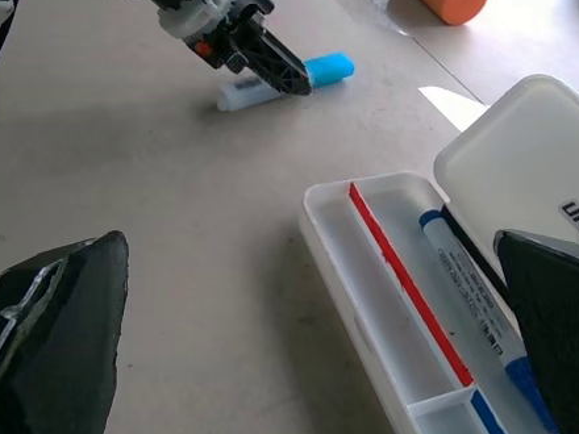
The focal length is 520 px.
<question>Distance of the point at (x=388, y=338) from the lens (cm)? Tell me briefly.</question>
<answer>From the viewpoint of this photo, the point at (x=388, y=338) is 25.6 centimeters away.</answer>
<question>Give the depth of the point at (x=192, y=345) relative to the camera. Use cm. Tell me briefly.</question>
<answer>The camera is separated from the point at (x=192, y=345) by 24.8 centimeters.</answer>
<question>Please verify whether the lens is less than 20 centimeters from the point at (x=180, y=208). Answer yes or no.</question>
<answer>no</answer>
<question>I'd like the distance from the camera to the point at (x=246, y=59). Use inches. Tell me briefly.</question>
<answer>The distance from the camera to the point at (x=246, y=59) is 13.8 inches.</answer>
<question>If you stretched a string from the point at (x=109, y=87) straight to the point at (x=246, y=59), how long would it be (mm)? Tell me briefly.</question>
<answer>The distance separating the point at (x=109, y=87) and the point at (x=246, y=59) is roughly 109 millimeters.</answer>
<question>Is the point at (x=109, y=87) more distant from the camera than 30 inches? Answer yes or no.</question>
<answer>no</answer>
